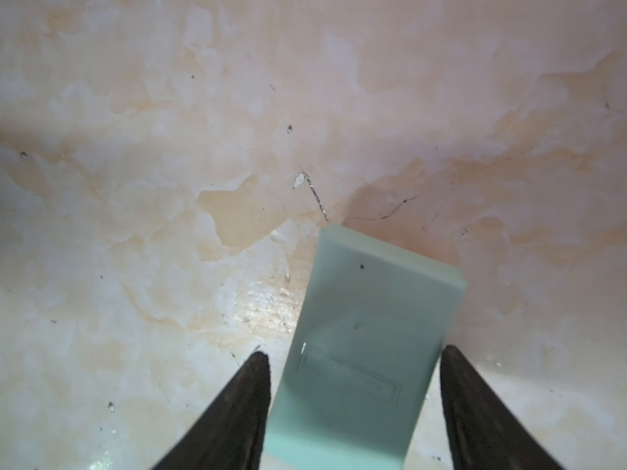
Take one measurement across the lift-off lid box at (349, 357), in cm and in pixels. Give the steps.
Physical size ≈ 4.8 cm
Opposite edges: (293, 338), (429, 385)
Apparent size = sqrt((429 - 293)^2 + (385 - 338)^2) = 144 px
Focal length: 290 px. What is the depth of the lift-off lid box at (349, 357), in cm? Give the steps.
Distance = focal length * physical size / apparent size = 290 * 4.8 / 144 = 9.7 cm
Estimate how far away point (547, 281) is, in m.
0.12
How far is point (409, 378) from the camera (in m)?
0.10
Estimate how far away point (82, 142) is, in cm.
14.3
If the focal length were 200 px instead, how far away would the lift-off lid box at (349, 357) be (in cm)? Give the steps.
Distance = focal length * physical size / apparent size = 200 * 4.8 / 144 = 6.7 cm
